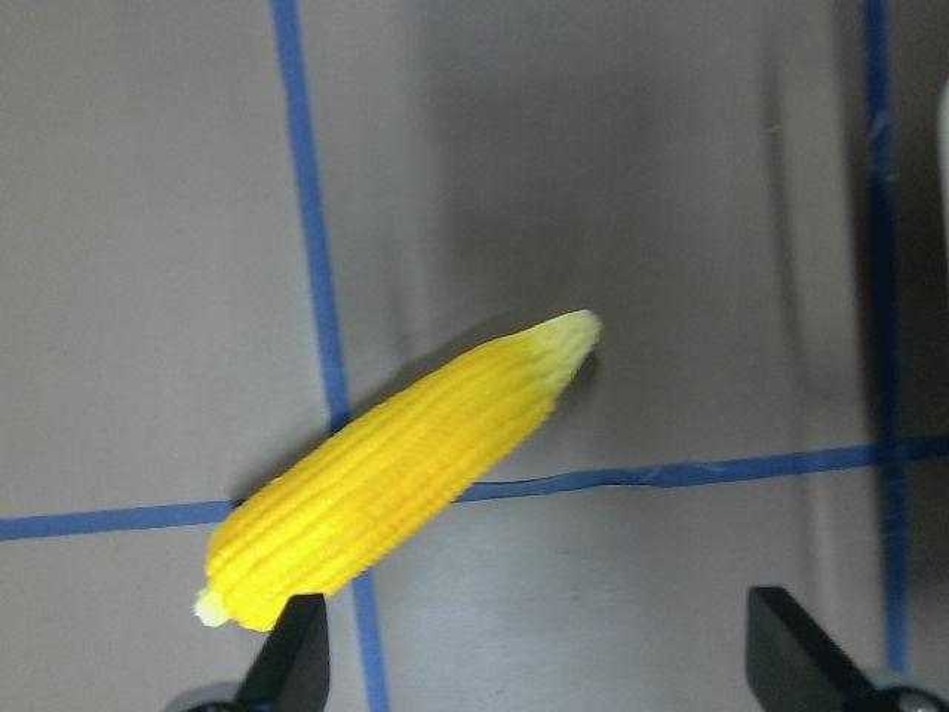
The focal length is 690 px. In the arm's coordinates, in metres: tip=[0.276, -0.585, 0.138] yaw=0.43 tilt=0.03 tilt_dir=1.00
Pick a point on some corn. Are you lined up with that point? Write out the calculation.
Corn: at (396, 466)
Going straight down, the gripper lands at: (500, 454)
Gap right in the picture ≈ -0.041 m
Gap up in the picture ≈ 0.008 m
Picture right, in the arm's axes = (cos(yaw), sin(yaw)) = (cos(0.43), sin(0.43)) = (0.909, 0.417)
Picture up, in the arm's axes = (-sin(yaw), cos(yaw)) = (-0.417, 0.909)
Move = gap right × picture right + gap up × picture up = -0.041 × (0.909, 0.417) + 0.008 × (-0.417, 0.909) = (-0.041, -0.010) m
Target = tip + move = (0.276, -0.585) + (-0.041, -0.010) = (0.235, -0.595) m
Length of the move = √((-0.041)² + (-0.010)²) = 0.042 m
Lined up (within 0.02 m)? 0.042 ≥ 0.02, so no
